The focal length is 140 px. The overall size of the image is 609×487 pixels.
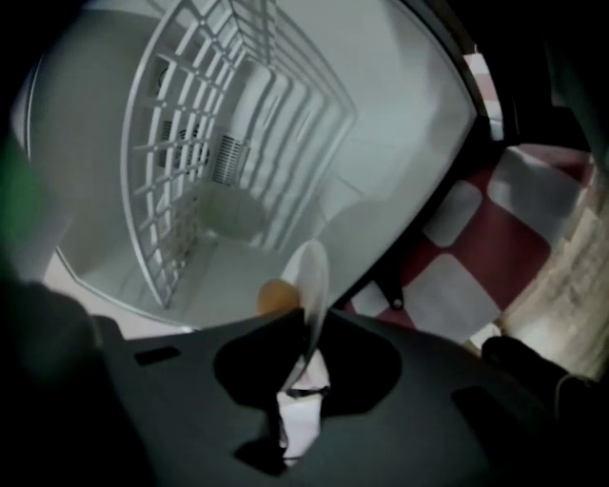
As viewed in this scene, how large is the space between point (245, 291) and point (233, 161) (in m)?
0.238

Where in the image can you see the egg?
(276, 297)

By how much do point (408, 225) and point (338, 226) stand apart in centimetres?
8.5

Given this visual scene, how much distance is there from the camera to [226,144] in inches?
7.94

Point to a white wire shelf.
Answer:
(190, 142)

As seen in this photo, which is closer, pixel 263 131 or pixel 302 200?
pixel 263 131

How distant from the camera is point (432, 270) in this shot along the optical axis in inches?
4.43

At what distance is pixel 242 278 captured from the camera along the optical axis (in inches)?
10.16

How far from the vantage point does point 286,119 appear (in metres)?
0.195

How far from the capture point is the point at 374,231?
0.129 metres

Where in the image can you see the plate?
[313, 277]

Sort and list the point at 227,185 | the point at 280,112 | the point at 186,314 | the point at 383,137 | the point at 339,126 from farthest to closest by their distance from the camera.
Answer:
1. the point at 227,185
2. the point at 339,126
3. the point at 280,112
4. the point at 186,314
5. the point at 383,137

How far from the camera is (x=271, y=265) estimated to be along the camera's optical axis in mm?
319

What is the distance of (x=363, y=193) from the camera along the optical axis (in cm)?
15.2

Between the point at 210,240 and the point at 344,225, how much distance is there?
0.285 metres

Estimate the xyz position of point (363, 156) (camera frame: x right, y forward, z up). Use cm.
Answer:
(7.2, 16.3, 10.9)

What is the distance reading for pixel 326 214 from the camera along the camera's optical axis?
21.1 cm

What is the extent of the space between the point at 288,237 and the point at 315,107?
0.266 m

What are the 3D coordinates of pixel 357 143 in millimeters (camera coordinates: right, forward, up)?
(72, 179, 142)
